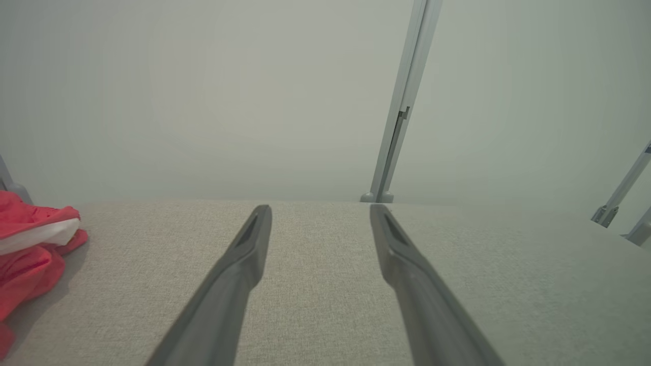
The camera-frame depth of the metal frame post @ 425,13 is 23 inches.
